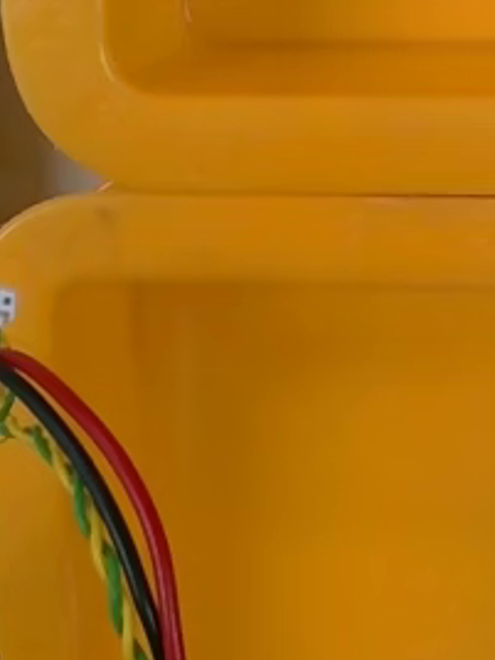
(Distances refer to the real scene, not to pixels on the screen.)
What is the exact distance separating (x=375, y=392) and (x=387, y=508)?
32mm

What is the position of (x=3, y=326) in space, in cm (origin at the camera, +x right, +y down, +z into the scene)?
(-4.2, -0.1, 16.7)

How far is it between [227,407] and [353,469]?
0.116ft

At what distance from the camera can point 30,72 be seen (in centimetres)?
15.4

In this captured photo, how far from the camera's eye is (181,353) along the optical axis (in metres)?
0.240

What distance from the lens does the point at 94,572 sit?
0.201 meters

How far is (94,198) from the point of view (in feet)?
0.527

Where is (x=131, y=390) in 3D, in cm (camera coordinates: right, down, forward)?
(-2.9, 1.5, 23.8)

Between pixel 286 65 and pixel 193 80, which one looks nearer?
pixel 193 80

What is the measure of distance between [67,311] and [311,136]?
0.053 m

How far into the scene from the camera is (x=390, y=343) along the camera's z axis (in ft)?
0.770

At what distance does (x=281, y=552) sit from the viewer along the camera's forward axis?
255mm

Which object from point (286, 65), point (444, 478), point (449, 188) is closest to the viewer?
point (449, 188)

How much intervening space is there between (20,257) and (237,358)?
0.281 feet

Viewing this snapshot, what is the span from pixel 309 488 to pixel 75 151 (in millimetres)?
123

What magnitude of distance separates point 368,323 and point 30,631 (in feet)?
0.342

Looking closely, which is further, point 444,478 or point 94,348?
point 444,478

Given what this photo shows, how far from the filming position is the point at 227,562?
257mm

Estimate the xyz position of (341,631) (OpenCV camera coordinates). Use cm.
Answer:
(2.5, 8.2, 26.2)

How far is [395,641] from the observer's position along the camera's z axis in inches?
10.30

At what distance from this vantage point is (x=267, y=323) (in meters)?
0.235

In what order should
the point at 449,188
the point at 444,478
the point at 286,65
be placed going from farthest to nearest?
the point at 444,478 → the point at 286,65 → the point at 449,188

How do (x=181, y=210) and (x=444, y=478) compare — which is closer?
(x=181, y=210)
